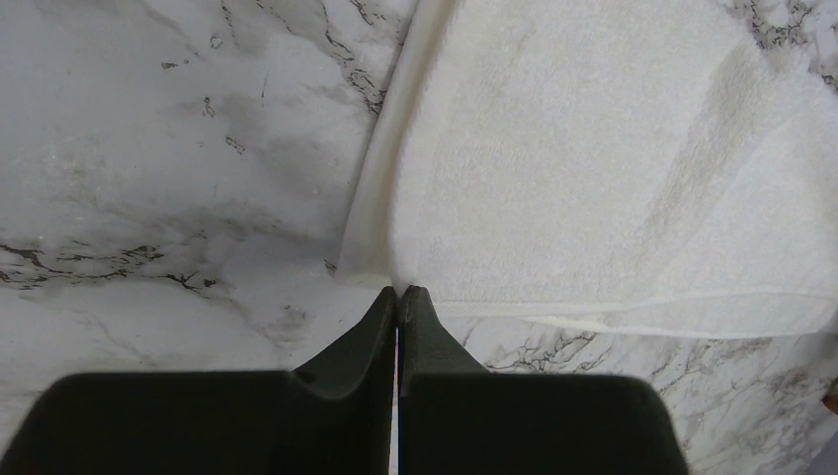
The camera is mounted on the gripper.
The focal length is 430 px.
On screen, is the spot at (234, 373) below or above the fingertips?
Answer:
In the shot, the spot at (234, 373) is below the fingertips.
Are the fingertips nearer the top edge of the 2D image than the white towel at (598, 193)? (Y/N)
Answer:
N.
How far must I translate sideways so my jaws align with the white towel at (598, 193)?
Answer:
The off-center distance of the white towel at (598, 193) from the gripper centerline is 8.9 cm right.
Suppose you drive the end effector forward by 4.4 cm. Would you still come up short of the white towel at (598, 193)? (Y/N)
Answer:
Y
